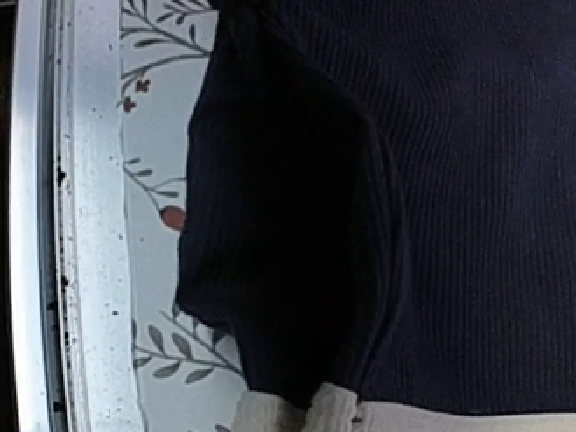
Is the point at (184, 119) at a shallower depth than the point at (233, 27)? -> Nope.
Is the point at (485, 380) at a shallower depth than the point at (280, 425)? -> Nope.
Is the point at (548, 153) at a shallower depth than the point at (100, 236)? -> Nope.
how far is the point at (547, 250) from the point at (280, 425) in real life
Use cm. -> 9.6 cm.
Tell me if the point at (547, 250) is nearer to the camera than 30 cm. -> Yep.
Could you work out the distance between the point at (233, 27) and the point at (100, 236)? Use cm. -> 6.3 cm.
